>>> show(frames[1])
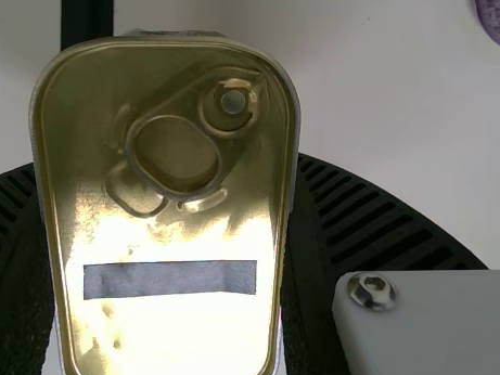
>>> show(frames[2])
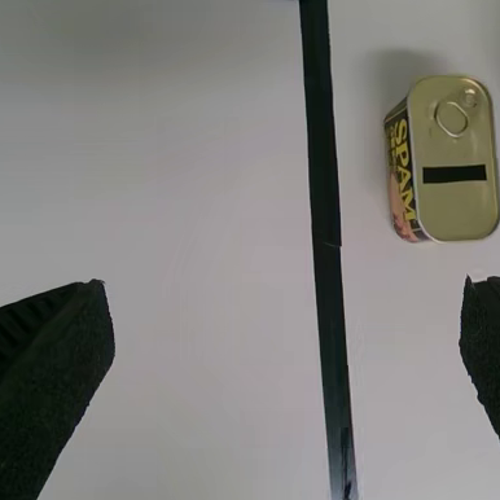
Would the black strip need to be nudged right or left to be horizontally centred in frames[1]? right
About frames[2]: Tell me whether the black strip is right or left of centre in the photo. right
